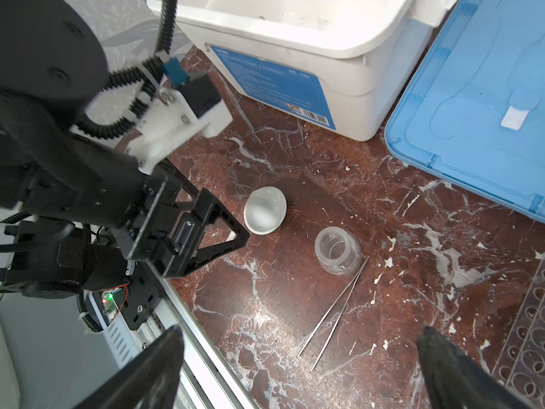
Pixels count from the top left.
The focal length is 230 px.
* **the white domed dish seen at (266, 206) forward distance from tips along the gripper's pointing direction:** 23.6 centimetres.
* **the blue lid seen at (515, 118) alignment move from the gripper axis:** Right by 25.4 centimetres, then up by 4.8 centimetres.
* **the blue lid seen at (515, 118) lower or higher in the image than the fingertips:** Higher.
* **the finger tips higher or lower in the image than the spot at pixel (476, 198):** Lower.
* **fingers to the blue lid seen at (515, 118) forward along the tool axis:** 21.7 centimetres.
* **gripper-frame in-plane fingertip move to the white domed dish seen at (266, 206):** Left by 4.2 centimetres, then down by 6.7 centimetres.
